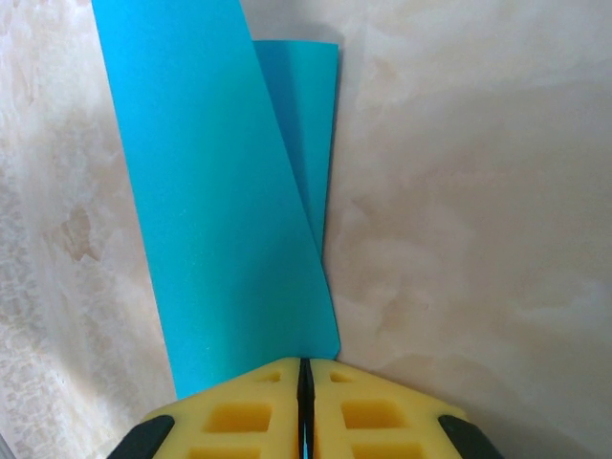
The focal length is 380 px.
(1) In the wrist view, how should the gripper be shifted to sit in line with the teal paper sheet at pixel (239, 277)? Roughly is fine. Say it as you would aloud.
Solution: Two centimetres left / three centimetres up.
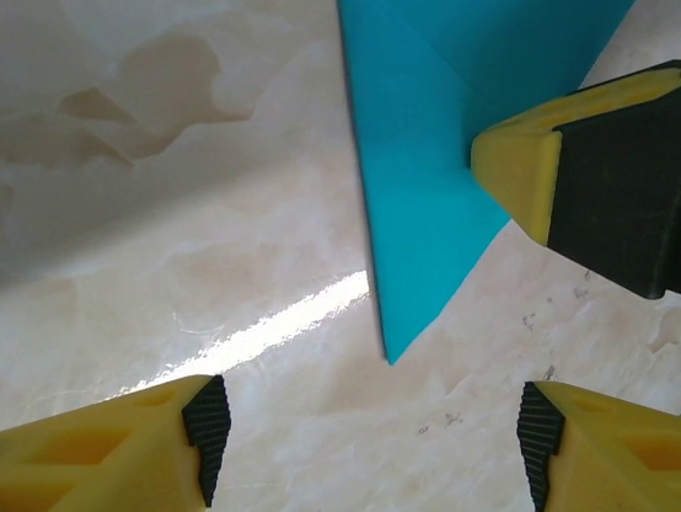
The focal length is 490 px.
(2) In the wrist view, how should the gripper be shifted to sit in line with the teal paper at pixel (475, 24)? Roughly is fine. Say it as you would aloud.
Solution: Three centimetres right / six centimetres up.
